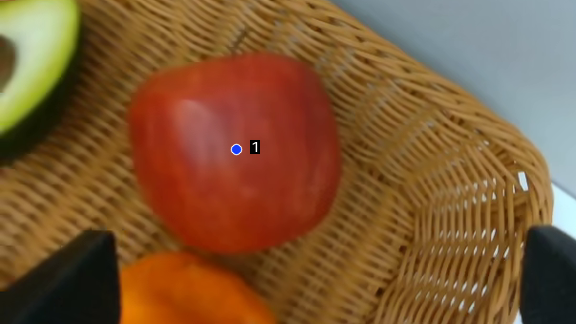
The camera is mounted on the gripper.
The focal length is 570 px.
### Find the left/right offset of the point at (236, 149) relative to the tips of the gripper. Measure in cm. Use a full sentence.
The lateral move that lines the hand up with the point at (236, 149) is 2.7 cm to the left.

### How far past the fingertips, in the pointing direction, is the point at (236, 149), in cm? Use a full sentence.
The forward offset of the point at (236, 149) from the gripper's fingertips along the gripper's pointing direction is 7.1 cm.

